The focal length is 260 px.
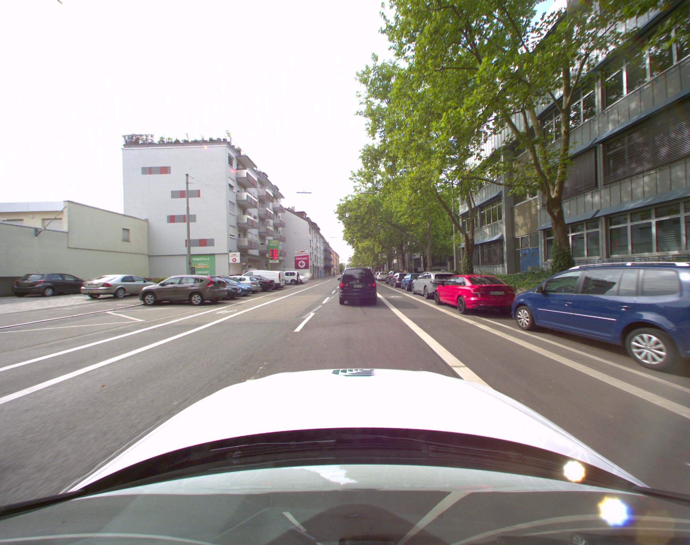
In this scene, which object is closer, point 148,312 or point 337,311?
point 337,311

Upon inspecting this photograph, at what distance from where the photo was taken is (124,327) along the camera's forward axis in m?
8.28

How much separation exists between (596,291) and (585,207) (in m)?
13.3

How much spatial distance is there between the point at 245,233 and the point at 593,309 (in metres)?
35.8

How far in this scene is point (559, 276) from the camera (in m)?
5.82

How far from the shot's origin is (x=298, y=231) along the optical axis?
181 ft

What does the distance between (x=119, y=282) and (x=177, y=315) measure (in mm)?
9333

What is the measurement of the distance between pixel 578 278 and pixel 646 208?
1112cm

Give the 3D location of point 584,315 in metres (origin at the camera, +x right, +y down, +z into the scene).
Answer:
(4.57, 0.85, 5.02)

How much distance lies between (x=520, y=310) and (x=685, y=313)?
10.9 feet

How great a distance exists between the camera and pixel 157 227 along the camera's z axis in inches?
1168

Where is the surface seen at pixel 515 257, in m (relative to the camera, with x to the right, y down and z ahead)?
(13.96, -1.07, 21.72)

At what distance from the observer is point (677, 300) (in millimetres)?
3718

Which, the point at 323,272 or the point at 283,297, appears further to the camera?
the point at 323,272

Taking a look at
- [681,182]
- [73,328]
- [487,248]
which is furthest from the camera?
[487,248]

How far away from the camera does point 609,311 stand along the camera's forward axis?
4560 millimetres

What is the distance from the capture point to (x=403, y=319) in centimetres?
814

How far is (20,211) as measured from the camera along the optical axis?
22.0 m

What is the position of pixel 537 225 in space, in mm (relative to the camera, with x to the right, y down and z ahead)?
(13816, -3323, 18960)

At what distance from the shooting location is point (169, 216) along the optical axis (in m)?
29.6

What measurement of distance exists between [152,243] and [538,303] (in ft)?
119

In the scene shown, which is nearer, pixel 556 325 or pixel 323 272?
pixel 556 325

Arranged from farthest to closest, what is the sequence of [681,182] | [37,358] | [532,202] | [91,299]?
[532,202] > [91,299] > [681,182] > [37,358]
